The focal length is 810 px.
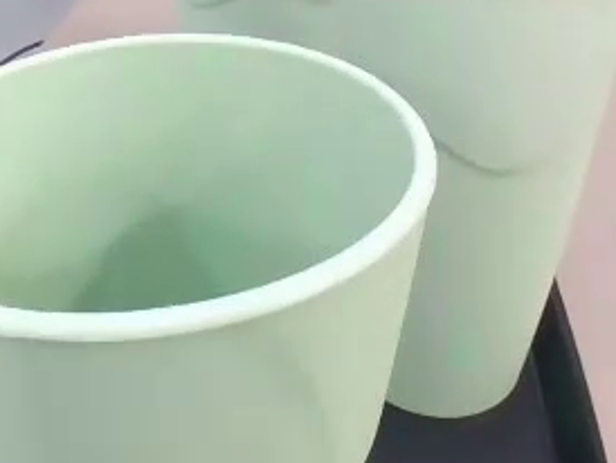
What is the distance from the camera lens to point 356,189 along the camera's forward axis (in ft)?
0.472

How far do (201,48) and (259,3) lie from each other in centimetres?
17.7

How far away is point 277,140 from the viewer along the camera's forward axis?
6.04 inches

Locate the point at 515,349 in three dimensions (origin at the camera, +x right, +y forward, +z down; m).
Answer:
(0.072, 0.274, 0.039)

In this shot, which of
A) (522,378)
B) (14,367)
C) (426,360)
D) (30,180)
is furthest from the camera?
(522,378)

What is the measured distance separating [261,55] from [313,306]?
0.231 ft

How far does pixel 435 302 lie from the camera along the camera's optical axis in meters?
0.253

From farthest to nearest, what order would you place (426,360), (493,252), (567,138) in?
1. (426,360)
2. (493,252)
3. (567,138)

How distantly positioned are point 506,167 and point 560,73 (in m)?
0.031

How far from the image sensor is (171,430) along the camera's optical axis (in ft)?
0.306

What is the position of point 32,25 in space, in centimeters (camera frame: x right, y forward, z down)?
(-104.9, 301.1, -82.8)

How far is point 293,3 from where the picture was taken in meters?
0.320

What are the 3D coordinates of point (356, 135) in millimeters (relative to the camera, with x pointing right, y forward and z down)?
(9, 140, -16)

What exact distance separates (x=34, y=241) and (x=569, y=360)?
8.22 inches

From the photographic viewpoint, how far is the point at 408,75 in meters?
0.208

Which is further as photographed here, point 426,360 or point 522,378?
point 522,378

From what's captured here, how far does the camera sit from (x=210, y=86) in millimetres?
153

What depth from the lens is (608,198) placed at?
16.34 inches

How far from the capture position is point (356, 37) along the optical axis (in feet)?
0.715

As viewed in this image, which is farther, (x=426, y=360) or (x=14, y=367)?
(x=426, y=360)

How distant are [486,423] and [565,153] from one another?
10.9 centimetres

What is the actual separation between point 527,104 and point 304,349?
0.434 feet

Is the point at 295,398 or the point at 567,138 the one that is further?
the point at 567,138
